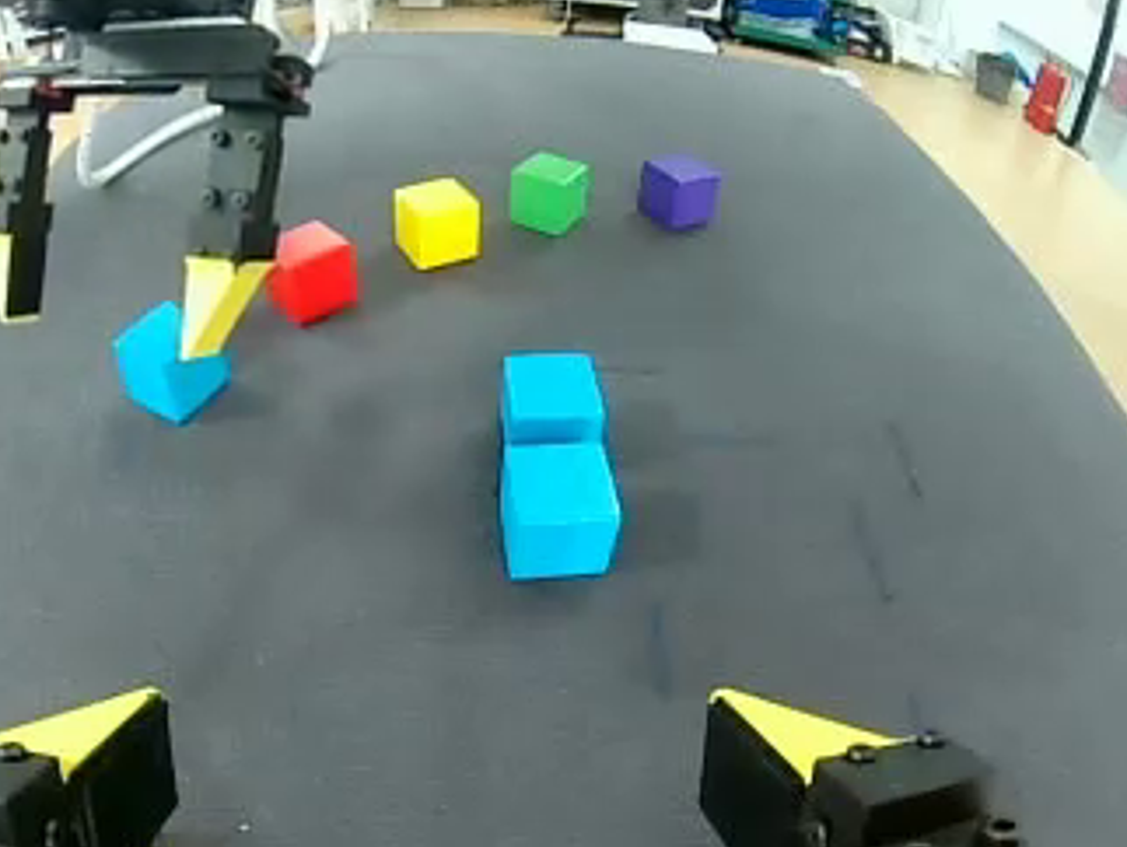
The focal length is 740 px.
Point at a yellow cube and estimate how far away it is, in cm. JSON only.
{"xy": [439, 218], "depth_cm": 32.6}
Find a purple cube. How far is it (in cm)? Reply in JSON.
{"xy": [680, 190], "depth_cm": 35.6}
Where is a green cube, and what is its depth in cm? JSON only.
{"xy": [547, 190], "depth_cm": 35.0}
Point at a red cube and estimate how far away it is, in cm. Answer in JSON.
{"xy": [313, 271], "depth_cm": 29.9}
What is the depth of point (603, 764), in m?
0.182
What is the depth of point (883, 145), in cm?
49.1
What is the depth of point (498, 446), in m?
0.263
